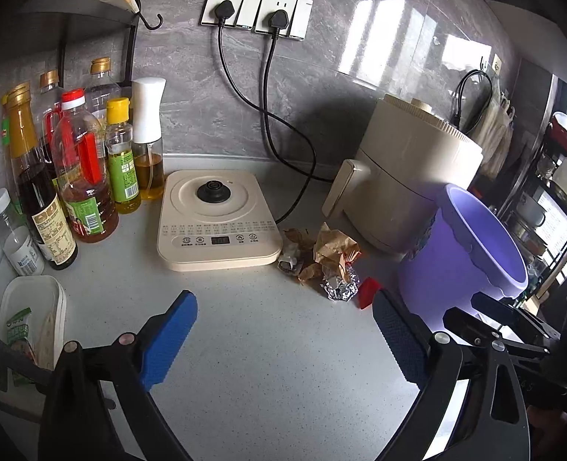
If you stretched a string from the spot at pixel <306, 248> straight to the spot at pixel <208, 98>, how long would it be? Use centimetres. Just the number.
31.2

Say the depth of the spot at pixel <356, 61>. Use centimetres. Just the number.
34.8

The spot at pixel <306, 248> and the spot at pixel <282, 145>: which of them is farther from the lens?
spot at pixel <282, 145>

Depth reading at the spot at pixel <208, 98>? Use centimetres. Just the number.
34.7

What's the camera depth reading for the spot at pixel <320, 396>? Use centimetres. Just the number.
20.0

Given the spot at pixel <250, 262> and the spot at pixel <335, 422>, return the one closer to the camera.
spot at pixel <335, 422>

